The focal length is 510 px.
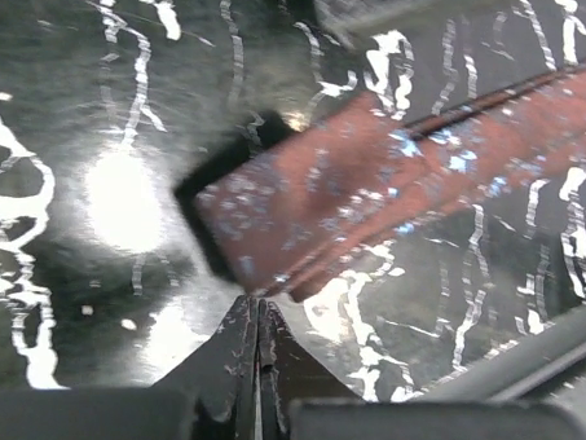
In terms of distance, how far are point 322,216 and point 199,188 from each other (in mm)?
51

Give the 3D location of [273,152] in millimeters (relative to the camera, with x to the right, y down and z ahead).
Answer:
(-6, -21, 161)

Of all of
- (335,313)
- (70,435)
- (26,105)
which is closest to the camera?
(70,435)

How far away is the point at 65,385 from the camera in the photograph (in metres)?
0.164

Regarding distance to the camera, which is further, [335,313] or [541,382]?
[541,382]

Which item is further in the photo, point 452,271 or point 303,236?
point 452,271

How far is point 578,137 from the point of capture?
0.882 feet

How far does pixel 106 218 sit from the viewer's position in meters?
0.167

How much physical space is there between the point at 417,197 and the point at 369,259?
0.183 feet

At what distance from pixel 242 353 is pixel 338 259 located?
0.077 metres

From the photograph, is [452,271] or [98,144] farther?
[452,271]

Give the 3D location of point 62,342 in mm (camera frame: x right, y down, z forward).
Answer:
(-77, 41, 163)

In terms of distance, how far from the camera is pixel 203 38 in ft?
0.589

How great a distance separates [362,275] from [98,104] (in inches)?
5.02

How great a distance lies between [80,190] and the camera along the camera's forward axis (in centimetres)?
16.2

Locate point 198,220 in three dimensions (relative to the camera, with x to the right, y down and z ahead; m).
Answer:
(-0.035, 0.000, 0.183)

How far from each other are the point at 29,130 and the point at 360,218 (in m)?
0.107

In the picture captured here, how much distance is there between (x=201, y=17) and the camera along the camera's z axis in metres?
0.178

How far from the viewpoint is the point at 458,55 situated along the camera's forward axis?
0.241 m

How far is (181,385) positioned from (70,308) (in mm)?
100

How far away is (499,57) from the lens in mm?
254

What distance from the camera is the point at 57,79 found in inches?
6.17

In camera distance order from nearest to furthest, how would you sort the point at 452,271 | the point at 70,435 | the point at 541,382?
the point at 70,435 < the point at 452,271 < the point at 541,382
